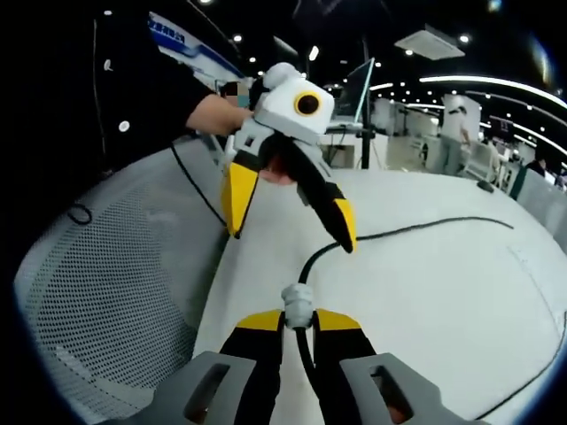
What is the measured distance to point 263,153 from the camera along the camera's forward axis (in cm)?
17.4

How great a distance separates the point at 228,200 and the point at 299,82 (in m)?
0.133

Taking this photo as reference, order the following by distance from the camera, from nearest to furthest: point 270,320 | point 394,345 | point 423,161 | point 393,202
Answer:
1. point 270,320
2. point 394,345
3. point 393,202
4. point 423,161

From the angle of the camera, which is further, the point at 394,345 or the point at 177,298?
the point at 177,298

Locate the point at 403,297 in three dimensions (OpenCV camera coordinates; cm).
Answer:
(13.4, 9.2, 17.9)

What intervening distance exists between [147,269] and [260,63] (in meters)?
4.703

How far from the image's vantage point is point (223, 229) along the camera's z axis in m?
0.309

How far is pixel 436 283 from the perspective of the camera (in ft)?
0.603

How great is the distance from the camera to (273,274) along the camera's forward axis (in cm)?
22.7

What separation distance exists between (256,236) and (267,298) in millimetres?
120

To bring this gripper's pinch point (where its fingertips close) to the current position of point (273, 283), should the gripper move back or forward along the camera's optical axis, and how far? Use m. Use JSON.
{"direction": "forward", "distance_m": 0.088}

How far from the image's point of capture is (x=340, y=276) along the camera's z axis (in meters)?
0.218

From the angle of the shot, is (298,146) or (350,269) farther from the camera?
(350,269)

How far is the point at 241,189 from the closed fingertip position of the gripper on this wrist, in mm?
91

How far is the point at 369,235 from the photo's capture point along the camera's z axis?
287 millimetres

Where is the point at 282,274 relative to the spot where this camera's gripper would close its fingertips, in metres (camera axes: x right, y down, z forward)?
(-0.014, 0.006, 0.101)

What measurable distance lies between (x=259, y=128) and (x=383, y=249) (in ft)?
0.763

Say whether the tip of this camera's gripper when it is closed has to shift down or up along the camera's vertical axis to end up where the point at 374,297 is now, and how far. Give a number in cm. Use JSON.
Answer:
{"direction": "down", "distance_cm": 2.7}

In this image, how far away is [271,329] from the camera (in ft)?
0.274

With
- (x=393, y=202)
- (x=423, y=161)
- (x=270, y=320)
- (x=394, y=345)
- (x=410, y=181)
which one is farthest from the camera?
(x=423, y=161)

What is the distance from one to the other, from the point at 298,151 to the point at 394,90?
5.743 m

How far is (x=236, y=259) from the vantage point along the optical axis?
0.823 feet

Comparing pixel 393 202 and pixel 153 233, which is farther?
pixel 393 202

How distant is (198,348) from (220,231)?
7.71 inches

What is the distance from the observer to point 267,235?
0.981 ft

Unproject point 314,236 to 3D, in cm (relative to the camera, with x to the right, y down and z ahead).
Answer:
(3.7, 2.7, 29.1)

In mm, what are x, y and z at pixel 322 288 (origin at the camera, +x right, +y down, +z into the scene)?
(37, 79, 205)
